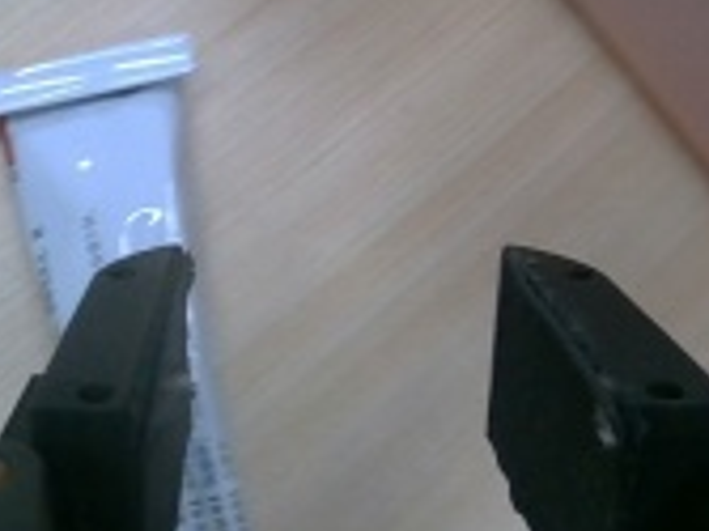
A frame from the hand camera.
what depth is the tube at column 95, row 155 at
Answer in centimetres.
Roughly 14.3 cm
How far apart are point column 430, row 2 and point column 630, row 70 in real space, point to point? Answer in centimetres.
Roughly 4.3 cm
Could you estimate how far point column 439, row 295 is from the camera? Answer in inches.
Roughly 6.6 in
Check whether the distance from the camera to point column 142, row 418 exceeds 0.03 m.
Yep
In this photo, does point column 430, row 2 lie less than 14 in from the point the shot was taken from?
Yep
